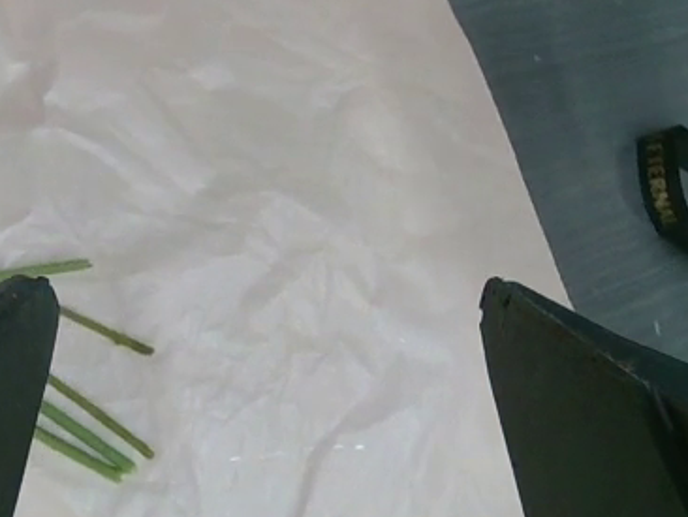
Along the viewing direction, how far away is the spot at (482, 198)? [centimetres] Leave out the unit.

45.8

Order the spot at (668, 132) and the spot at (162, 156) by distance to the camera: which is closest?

spot at (162, 156)

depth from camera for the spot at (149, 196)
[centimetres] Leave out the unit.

37.1

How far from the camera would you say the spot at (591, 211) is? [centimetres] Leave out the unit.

49.3

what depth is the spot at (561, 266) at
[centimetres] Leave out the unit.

47.6

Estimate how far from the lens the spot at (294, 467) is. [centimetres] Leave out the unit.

38.3

